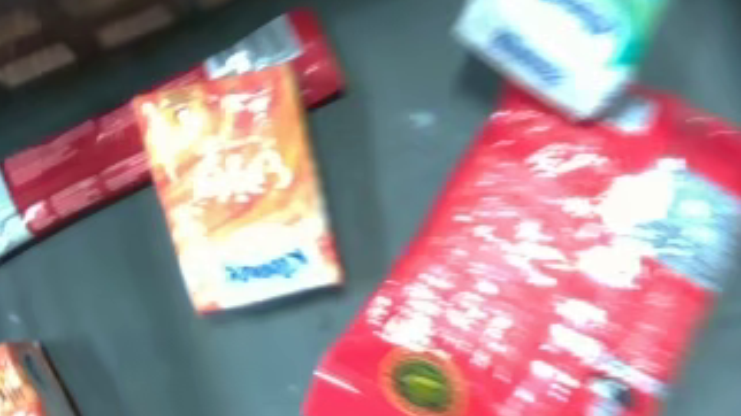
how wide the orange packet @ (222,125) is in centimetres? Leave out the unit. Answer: 5.0
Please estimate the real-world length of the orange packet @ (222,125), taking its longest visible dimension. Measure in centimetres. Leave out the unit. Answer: 7.2
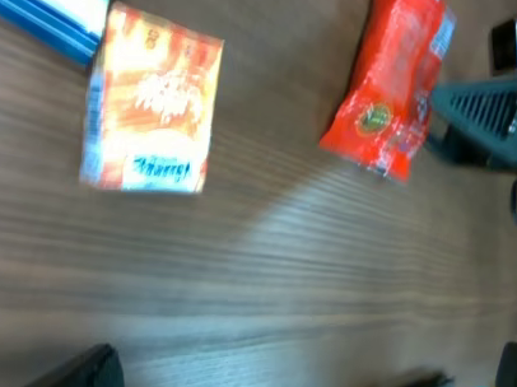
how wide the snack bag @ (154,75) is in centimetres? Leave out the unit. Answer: 5.3
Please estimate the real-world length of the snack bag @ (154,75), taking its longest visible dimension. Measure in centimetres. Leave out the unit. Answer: 7.5
